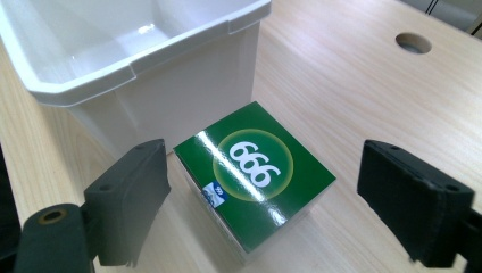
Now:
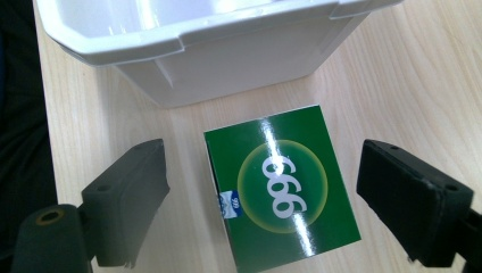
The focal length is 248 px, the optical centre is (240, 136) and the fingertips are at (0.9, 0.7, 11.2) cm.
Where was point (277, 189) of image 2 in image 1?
[249, 166]
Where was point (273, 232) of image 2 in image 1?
[260, 201]
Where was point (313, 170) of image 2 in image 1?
[272, 142]
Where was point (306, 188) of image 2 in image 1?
[272, 157]
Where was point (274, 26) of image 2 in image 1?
[195, 49]
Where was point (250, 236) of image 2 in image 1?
[242, 212]
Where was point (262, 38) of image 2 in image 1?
[191, 64]
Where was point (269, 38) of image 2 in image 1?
[197, 63]
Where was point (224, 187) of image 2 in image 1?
[204, 181]
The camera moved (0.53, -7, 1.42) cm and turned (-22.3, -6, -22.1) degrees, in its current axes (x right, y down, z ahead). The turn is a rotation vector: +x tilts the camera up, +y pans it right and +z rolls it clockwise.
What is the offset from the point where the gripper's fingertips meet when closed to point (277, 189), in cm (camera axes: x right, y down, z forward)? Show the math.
Same point in image 1: (249, 166)
Lens distortion: small
Without the rotation = (249, 166) rotated by (22.3, 6, 22.1) degrees = (282, 76)
Disparity in y = 76 - 189 = -113 px
Pixels from centre = 76 - 136 = -60 px
Depth = (focal length * move down - pixels from centre * move ahead) / disparity = (248 * (-7) - (-60) * 1.42) / (-113) = (-1736 - (-85.2)) / (-113) = -1650.8 / (-113) = 14.6 cm
Right of the camera = (x - centre x) * depth / focal length = (277 - 240) * 14.6 / 248 = 2.2 cm
Down from the camera = (y - centre y) * depth / focal length = (189 - 136) * 14.6 / 248 = 3.1 cm
Offset = (right, down, depth) - fingertips = (2.2, 3.1, 14.6) - (0.9, 0.7, 11.2) = (1.3, 2.4, 3.4) cm
Would closing now pinch that exact spot? no
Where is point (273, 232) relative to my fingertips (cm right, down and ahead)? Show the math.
Same point in image 1: (260, 201)
Lens distortion: small
Without the rotation = (260, 201) rotated by (22.3, 6, 22.1) degrees = (278, 113)
Disparity in y = 113 - 232 = -119 px
Pixels from centre = 113 - 136 = -23 px
Depth = (focal length * move down - pixels from centre * move ahead) / disparity = (248 * (-7) - (-23) * 1.42) / (-119) = (-1736 - (-32.66)) / (-119) = -1703.34 / (-119) = 14.3 cm
Right of the camera = (x - centre x) * depth / focal length = (273 - 240) * 14.3 / 248 = 1.9 cm
Down from the camera = (y - centre y) * depth / focal length = (232 - 136) * 14.3 / 248 = 5.5 cm
Offset = (right, down, depth) - fingertips = (1.9, 5.5, 14.3) - (0.9, 0.7, 11.2) = (1.0, 4.8, 3.1) cm
Would closing now pinch that exact spot? no
